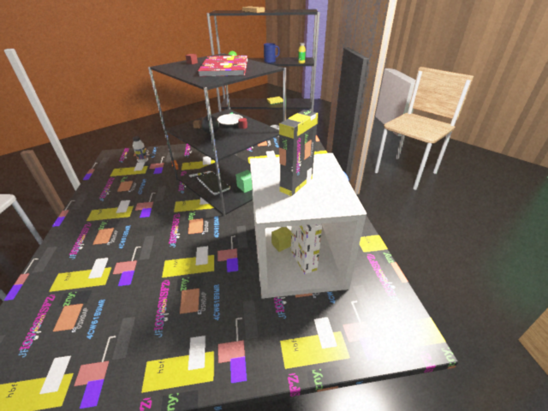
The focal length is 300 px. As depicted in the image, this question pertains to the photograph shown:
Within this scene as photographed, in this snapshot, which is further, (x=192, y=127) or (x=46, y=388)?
(x=192, y=127)

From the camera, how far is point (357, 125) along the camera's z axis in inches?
90.57

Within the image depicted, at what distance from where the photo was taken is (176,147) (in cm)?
153.9

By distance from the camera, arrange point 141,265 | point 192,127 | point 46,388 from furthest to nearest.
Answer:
point 192,127 → point 141,265 → point 46,388

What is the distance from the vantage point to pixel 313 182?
0.772 m

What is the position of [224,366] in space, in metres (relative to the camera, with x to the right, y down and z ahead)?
(-0.111, 0.363, 0.673)

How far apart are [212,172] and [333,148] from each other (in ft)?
5.761

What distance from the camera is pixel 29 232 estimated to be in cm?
220.4

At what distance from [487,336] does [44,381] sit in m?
1.838

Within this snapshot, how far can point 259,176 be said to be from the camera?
2.620ft

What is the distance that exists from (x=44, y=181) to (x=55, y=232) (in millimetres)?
1066

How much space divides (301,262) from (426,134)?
2035 mm

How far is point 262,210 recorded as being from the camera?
684 mm

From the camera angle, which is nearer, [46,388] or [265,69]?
[46,388]

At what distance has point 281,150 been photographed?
0.670 meters

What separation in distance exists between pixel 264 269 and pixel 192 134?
0.632 metres

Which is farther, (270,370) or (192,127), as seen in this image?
(192,127)

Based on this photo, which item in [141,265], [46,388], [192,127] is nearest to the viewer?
[46,388]

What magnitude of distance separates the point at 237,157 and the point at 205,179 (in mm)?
237

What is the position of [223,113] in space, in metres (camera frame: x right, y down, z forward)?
(-0.214, -0.393, 1.280)

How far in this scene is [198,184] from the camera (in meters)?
1.251

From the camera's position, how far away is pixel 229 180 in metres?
1.274

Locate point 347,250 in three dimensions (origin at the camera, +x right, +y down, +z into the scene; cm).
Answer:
(18.8, 11.5, 77.0)
